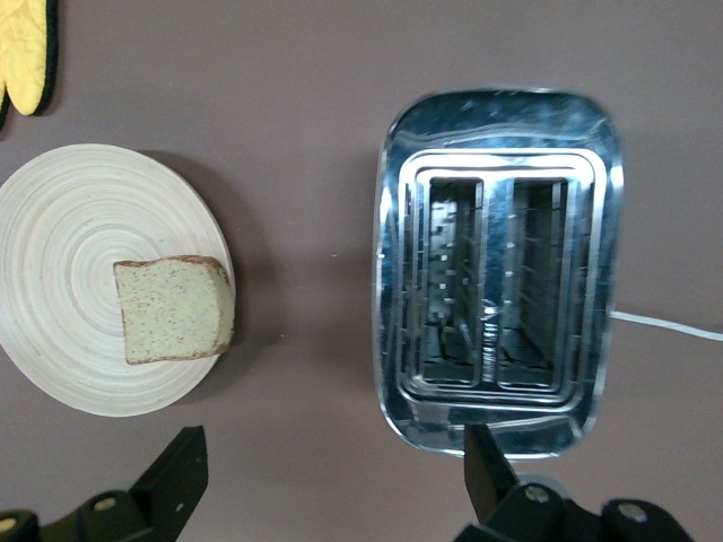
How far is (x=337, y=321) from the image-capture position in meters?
0.488

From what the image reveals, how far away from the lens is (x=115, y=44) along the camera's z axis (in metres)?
0.476

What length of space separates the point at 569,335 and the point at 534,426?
65 millimetres

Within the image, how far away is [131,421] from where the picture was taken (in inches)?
21.30

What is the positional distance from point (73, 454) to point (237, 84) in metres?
0.505

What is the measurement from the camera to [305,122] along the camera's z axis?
461 millimetres

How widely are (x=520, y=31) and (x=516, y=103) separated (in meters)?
0.211

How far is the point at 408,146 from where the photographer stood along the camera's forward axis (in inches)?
10.80

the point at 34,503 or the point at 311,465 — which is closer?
the point at 311,465

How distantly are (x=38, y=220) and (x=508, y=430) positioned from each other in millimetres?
531

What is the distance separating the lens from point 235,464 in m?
0.529

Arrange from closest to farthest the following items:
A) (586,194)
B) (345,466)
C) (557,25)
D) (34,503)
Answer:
(586,194)
(557,25)
(345,466)
(34,503)

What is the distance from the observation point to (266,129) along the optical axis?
1.534 ft

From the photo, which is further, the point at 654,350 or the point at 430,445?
the point at 654,350

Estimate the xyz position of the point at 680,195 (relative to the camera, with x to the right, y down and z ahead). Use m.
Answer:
(0.310, -0.075, 0.424)

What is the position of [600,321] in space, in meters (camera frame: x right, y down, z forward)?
(0.153, 0.031, 0.282)

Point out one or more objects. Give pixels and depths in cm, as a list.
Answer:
- toast (175, 307): 46.7 cm
- plate (68, 260): 50.4 cm

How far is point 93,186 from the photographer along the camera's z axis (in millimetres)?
473
